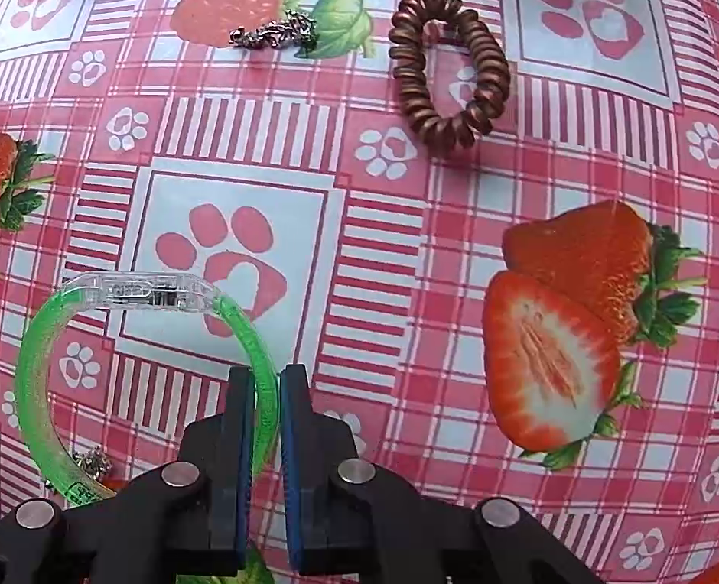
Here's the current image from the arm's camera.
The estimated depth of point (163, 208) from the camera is 15.6 centimetres.
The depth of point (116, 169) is 15.8 centimetres.
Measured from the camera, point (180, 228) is 15.5 centimetres away.
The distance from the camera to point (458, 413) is 14.7 centimetres.
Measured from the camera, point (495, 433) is 14.6 centimetres away.
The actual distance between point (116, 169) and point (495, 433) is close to 16.7 centimetres.
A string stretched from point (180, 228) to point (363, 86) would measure 8.2 centimetres.
